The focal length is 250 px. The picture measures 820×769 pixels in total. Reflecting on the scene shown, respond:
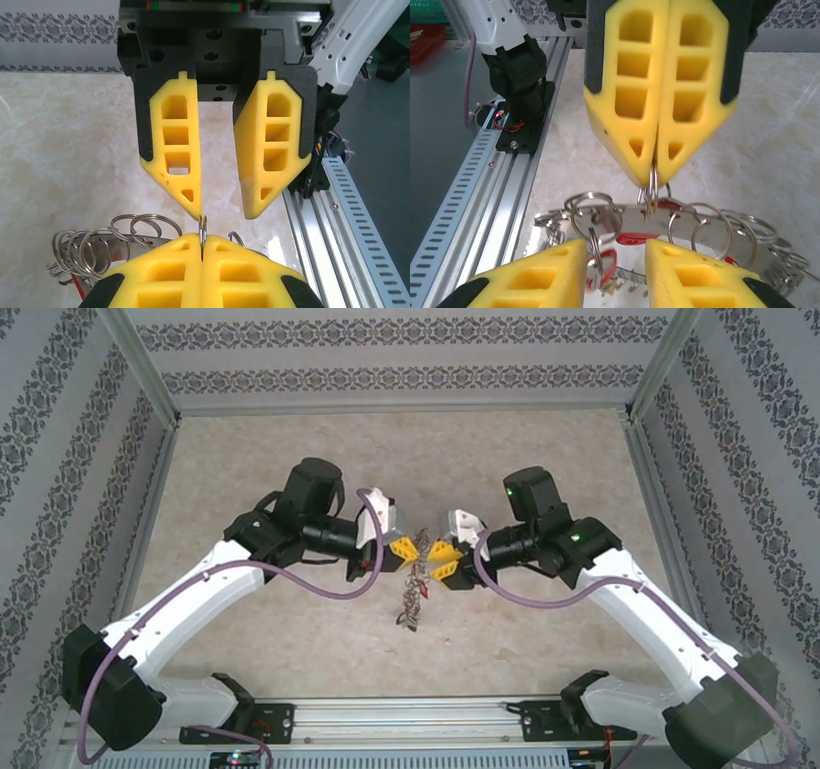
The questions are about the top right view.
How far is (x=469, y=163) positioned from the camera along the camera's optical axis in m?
0.425

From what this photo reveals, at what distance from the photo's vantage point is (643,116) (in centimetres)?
8.4

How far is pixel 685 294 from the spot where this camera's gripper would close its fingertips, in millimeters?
39

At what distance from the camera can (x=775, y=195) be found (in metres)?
0.384

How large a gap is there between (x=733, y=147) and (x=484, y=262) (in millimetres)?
427

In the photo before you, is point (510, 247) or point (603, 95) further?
point (510, 247)

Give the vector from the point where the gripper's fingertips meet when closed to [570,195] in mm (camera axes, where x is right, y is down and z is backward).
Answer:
(-69, 24, -292)

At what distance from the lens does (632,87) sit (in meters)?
0.083

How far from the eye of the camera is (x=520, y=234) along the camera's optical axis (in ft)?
1.142

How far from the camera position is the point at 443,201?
380 millimetres

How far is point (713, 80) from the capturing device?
0.082 meters

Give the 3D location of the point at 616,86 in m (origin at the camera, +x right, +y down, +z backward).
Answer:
(0.000, -0.023, -0.082)

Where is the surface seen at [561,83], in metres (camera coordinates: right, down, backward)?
(-0.120, -0.163, -0.562)

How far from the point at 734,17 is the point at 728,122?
0.443m

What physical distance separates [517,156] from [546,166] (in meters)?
0.060

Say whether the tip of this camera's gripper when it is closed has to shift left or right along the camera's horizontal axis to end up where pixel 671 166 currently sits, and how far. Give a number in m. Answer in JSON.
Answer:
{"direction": "right", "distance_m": 0.019}

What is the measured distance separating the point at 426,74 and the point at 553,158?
0.424 m

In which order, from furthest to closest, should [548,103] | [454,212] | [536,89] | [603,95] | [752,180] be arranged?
1. [548,103]
2. [536,89]
3. [752,180]
4. [454,212]
5. [603,95]

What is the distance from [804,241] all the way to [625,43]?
39.5cm

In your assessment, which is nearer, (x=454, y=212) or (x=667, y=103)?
(x=667, y=103)

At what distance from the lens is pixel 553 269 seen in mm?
70

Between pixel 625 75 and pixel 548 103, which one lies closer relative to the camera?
pixel 625 75

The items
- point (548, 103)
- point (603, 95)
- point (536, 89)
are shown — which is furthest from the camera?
point (548, 103)

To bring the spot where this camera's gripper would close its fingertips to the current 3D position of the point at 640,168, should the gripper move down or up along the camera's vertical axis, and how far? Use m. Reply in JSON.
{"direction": "up", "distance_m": 0.031}

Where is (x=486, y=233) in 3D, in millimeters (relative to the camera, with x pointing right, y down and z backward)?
(-180, 108, -350)

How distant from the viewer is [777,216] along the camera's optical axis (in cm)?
36.3

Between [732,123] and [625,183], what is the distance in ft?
0.816
